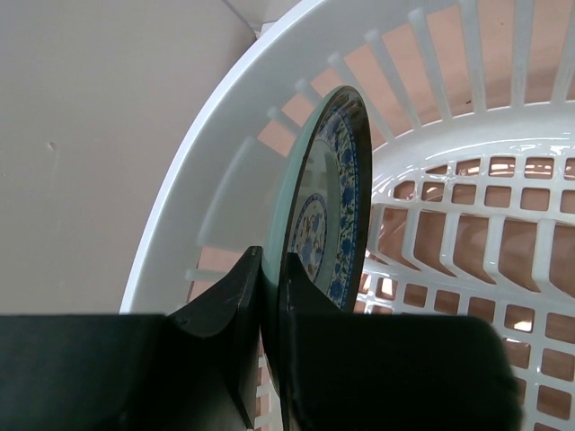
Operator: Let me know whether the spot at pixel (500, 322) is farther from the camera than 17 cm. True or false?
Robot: true
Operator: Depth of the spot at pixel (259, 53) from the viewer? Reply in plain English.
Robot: Seen from the camera, the spot at pixel (259, 53) lies at a depth of 17.4 cm.
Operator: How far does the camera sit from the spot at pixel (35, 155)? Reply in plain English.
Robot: Looking through the camera, the spot at pixel (35, 155) is about 27.1 cm away.
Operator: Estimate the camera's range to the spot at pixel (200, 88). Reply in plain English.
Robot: The camera sees the spot at pixel (200, 88) at a depth of 38.8 cm.
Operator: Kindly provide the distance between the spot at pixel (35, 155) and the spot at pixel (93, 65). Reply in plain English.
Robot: The vector from the spot at pixel (35, 155) to the spot at pixel (93, 65) has a length of 9.0 cm.
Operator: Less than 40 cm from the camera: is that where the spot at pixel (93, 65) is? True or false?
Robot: true
